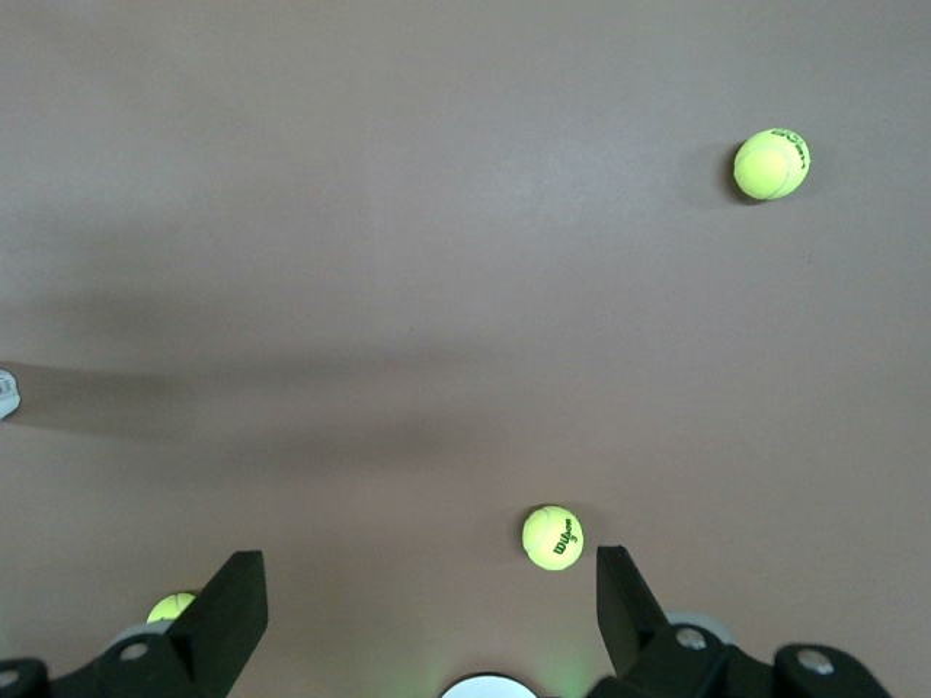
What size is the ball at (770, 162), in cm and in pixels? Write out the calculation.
True span ≈ 6.6 cm
Edge pixels: (748, 140), (796, 188)
Apparent span = √((796 − 748)² + (188 − 140)²) = 68 px
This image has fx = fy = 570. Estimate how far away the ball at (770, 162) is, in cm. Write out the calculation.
Distance from the camera = focal length × true span ÷ apparent span = 570 × 6.6 ÷ 68 = 55.3 cm
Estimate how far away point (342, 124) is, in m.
0.595
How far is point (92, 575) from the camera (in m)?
0.703
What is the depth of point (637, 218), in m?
0.603
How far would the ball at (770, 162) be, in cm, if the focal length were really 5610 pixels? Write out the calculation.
Distance from the camera = focal length × true span ÷ apparent span = 5610 × 6.6 ÷ 68 = 544.5 cm
